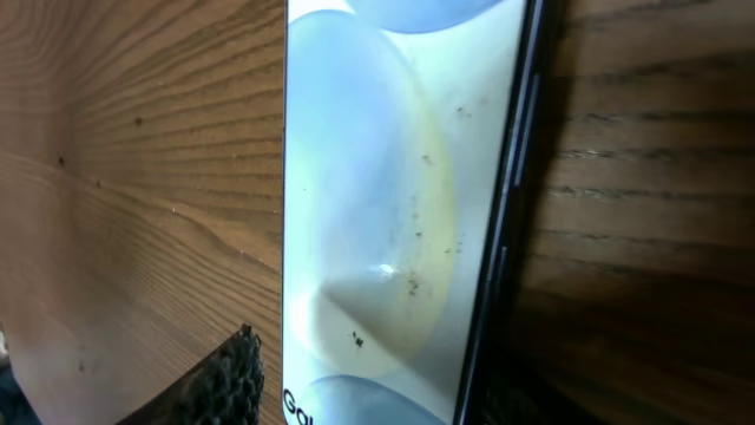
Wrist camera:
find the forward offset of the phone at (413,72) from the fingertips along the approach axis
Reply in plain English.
For the fingertips to be even with the phone at (413,72), the arm must advance 1.8 cm.
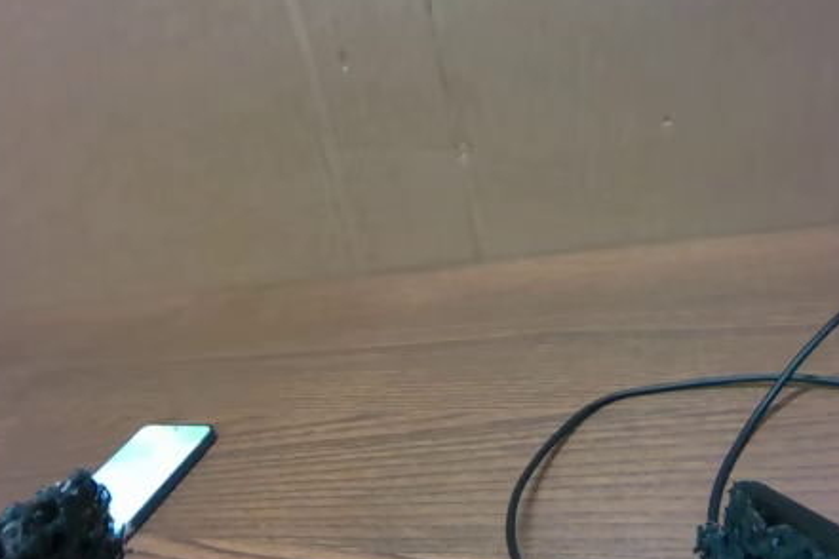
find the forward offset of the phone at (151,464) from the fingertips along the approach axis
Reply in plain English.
For the fingertips to be even with the phone at (151,464), the arm must advance 27.8 cm.
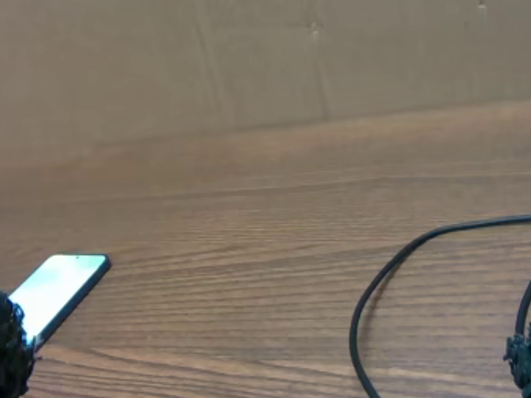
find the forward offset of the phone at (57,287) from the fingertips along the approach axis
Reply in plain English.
For the fingertips to be even with the phone at (57,287), the arm must advance 27.8 cm.
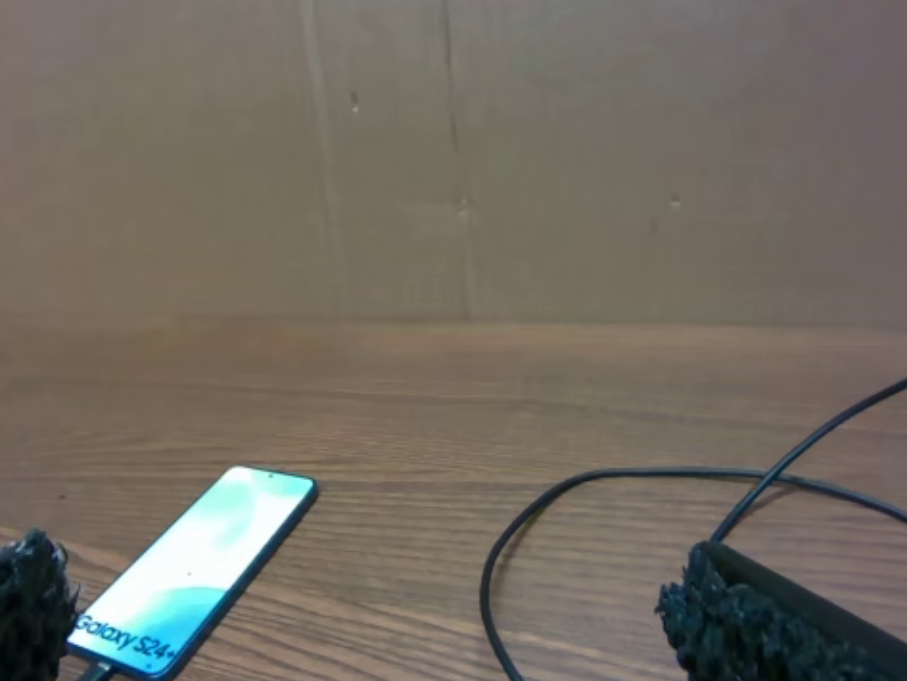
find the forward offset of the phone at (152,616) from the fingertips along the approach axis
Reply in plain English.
For the fingertips to be even with the phone at (152,616), the arm must advance 16.8 cm.
